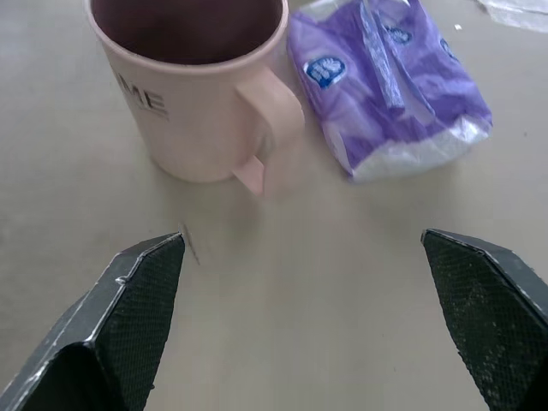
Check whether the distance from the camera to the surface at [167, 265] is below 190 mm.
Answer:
yes
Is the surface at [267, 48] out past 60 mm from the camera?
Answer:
yes
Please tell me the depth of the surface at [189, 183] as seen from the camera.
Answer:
About 199 mm.
